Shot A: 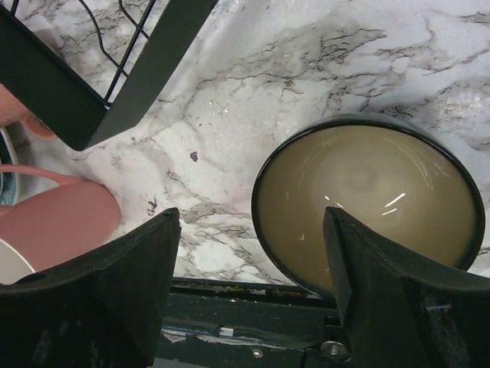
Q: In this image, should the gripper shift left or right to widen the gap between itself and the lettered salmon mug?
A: right
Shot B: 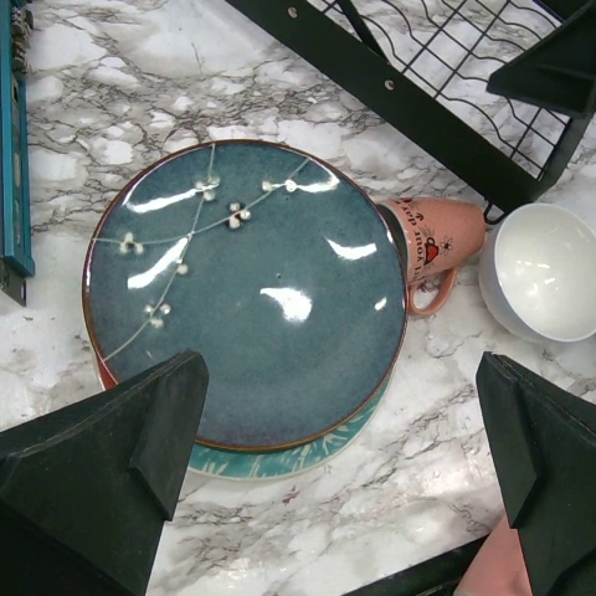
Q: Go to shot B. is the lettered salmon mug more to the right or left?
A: right
